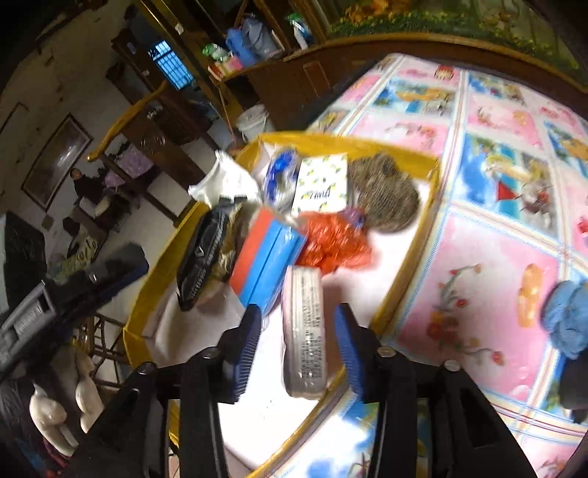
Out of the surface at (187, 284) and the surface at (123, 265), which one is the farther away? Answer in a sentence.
Of the two, the surface at (187, 284) and the surface at (123, 265), the farther is the surface at (187, 284).
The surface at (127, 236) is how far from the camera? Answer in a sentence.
Relative to the camera, the surface at (127, 236) sits at a depth of 93.2 inches.
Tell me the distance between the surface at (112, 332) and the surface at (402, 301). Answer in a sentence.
The vector from the surface at (112, 332) to the surface at (402, 301) has a length of 87.0 inches.
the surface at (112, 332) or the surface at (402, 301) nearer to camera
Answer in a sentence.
Of the surface at (112, 332) and the surface at (402, 301), the one in front from the camera's view is the surface at (402, 301).
